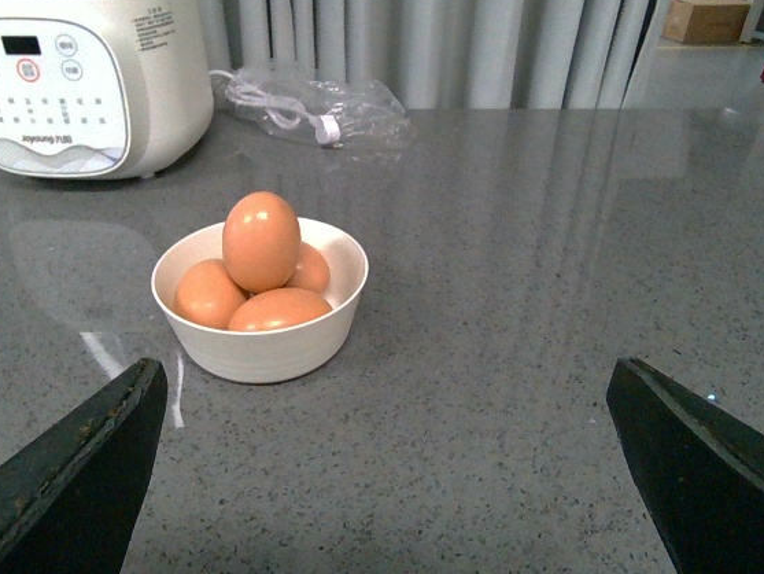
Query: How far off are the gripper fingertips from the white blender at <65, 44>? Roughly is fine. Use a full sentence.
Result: The distance from the fingertips to the white blender at <65, 44> is 430 mm.
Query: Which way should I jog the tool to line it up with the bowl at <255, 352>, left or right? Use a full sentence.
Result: To line up with the bowl at <255, 352>, the gripper must shift left.
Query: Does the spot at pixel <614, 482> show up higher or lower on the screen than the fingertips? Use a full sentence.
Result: In the image, the spot at pixel <614, 482> appears lower than the fingertips.
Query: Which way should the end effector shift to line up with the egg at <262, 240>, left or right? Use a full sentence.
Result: To grasp the egg at <262, 240>, the jaws have to slide left.
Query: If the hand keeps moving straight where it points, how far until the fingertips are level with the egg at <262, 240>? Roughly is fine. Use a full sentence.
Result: The approach depth from the fingertips to the egg at <262, 240> is about 170 mm.
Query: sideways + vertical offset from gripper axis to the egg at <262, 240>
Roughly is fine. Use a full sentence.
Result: To line the gripper up with the egg at <262, 240> in its own frame, it should move 45 mm to the left and 67 mm down.
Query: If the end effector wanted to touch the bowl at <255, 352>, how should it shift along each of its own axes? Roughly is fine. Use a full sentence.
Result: In the end effector's own frame, reaching the bowl at <255, 352> takes a move of 45 mm to the left, 104 mm down and 127 mm forward.
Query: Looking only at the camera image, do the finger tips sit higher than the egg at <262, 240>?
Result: No.
